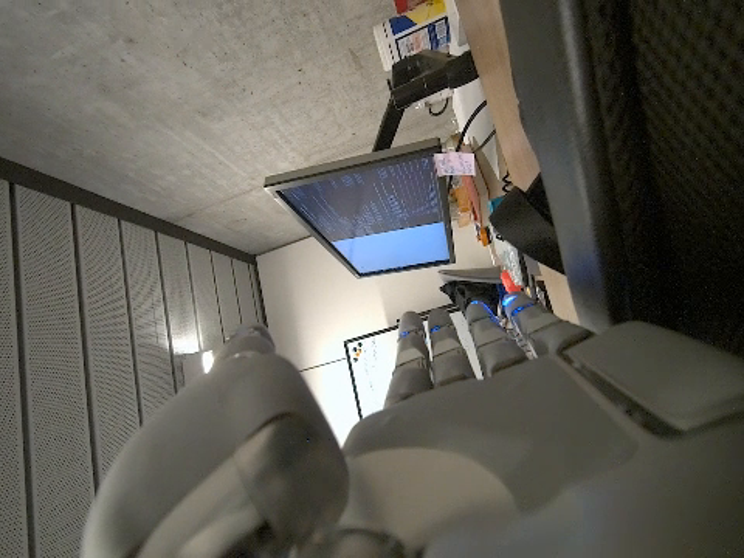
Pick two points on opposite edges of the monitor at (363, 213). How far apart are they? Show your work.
True size ≈ 35.2 cm
Opposite edges: (303, 224), (446, 200)
Size in the image = √((446 − 303)² + (224 − 200)²) = 145 px
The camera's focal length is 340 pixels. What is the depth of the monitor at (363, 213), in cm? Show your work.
Depth = focal length × true size / size in the image = 340 × 35.2 / 145 = 82.5 cm
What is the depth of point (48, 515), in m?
1.116
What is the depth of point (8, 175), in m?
1.228
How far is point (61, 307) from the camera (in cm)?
129.5
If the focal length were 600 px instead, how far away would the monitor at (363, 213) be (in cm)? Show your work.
Depth = focal length × true size / size in the image = 600 × 35.2 / 145 = 145.7 cm
